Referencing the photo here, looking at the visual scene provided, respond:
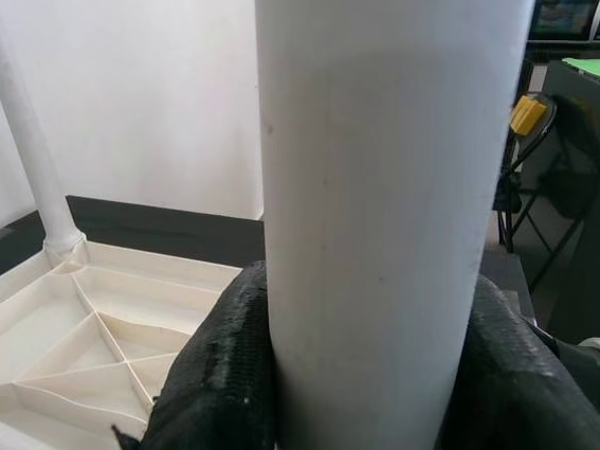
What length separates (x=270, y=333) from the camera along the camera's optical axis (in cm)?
6.7

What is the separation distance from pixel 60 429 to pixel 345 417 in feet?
1.244

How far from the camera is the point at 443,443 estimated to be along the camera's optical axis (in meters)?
0.068

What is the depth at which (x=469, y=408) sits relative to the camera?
61 mm

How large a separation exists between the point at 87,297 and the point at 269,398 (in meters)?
0.503

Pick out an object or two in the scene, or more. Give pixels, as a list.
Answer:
- white wall (135,90)
- dark cabinet (588,183)

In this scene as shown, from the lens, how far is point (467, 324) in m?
0.061

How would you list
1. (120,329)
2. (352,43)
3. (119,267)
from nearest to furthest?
(352,43)
(120,329)
(119,267)

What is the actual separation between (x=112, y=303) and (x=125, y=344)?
0.071 metres

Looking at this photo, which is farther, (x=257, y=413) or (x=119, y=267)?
(x=119, y=267)

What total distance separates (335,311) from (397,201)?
16 mm

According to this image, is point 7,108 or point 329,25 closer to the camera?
point 329,25

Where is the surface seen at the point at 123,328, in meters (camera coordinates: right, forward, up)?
(-0.182, 0.446, -0.107)

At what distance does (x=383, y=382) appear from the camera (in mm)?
57

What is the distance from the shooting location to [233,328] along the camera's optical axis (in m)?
0.065

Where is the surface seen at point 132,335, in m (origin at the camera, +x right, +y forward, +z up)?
(-0.171, 0.442, -0.113)

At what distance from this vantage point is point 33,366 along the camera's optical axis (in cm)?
39.7

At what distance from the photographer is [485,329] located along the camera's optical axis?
6.4 centimetres
